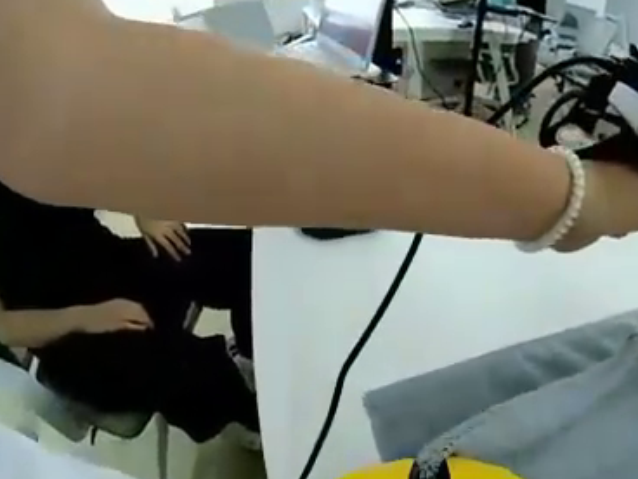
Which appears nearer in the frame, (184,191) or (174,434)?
(184,191)

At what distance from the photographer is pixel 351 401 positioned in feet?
0.88

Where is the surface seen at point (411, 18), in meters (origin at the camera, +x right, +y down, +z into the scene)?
(0.469, -1.413, 1.960)

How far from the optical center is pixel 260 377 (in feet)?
0.98

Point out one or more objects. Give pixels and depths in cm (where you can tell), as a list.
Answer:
- towel [624,429]
- black cable [363,341]
- table [312,301]: 35.2 cm

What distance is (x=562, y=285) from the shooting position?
0.31 m

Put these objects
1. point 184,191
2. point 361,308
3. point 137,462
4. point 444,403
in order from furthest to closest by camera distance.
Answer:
point 137,462, point 361,308, point 444,403, point 184,191

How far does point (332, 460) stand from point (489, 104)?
93.90 inches

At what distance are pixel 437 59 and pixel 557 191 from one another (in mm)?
2781

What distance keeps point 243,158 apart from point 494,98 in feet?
7.63

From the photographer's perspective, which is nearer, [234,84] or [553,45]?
[234,84]

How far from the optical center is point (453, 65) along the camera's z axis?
2417mm

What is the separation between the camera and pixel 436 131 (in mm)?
125

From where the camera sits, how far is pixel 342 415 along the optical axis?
25.9 centimetres

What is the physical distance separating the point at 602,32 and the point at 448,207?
3574 mm

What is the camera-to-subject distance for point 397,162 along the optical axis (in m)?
0.12

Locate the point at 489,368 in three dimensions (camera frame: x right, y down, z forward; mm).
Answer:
(135, 103, 258)

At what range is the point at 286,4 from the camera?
11.270 feet
